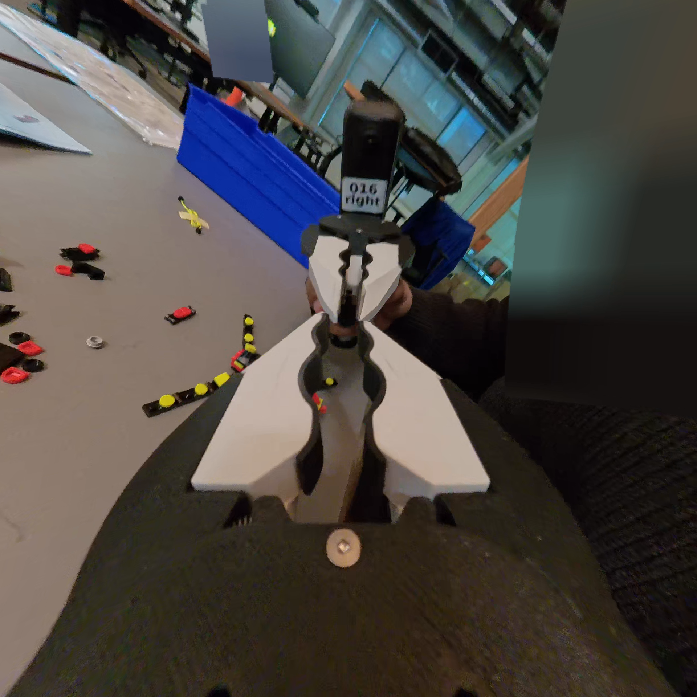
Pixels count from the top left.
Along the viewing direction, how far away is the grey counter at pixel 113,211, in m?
0.287 m
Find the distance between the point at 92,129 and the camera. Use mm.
365 mm
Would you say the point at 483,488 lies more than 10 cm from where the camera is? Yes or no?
no
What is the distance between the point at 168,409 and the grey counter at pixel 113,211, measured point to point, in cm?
23.1 cm
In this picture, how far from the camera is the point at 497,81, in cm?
401.5 cm
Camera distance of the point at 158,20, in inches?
61.5 in
